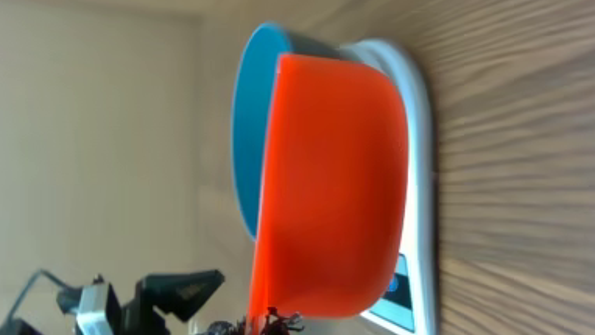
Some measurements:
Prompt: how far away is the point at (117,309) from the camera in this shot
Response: 43.7 centimetres

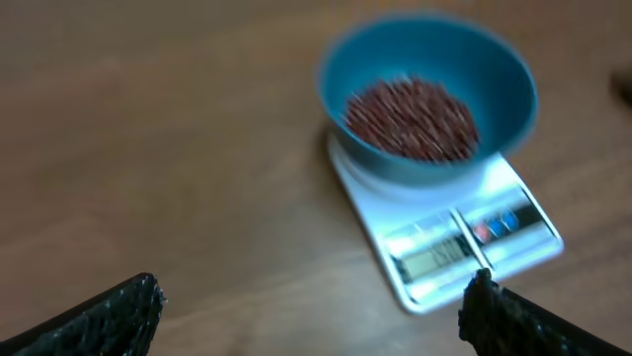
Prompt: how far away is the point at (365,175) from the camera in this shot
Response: 28.8 centimetres

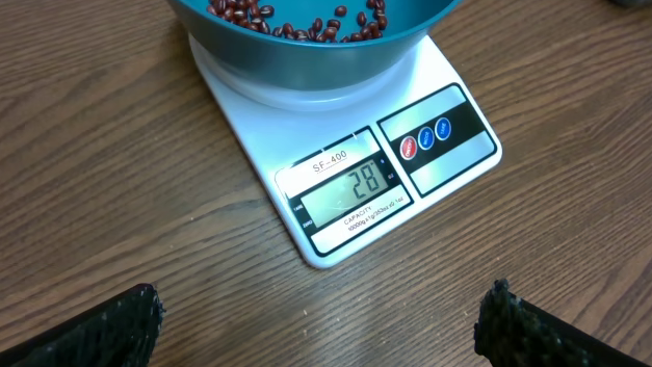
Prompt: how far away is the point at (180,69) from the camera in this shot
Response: 23.1 centimetres

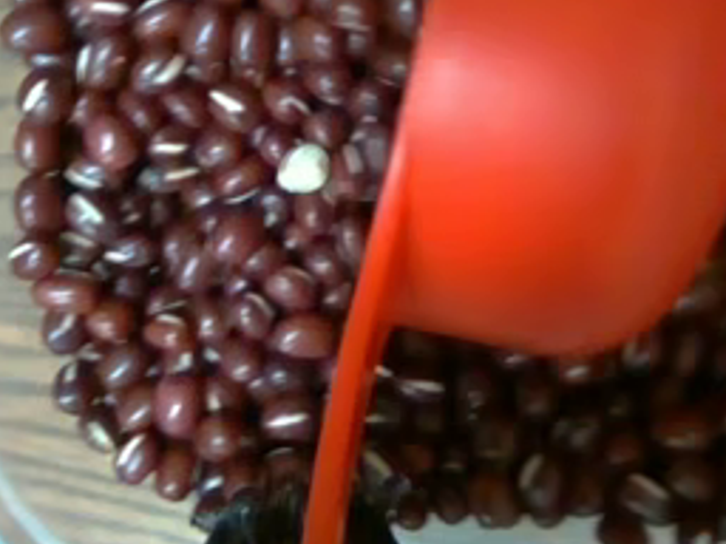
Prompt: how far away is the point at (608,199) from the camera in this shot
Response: 8.9 centimetres

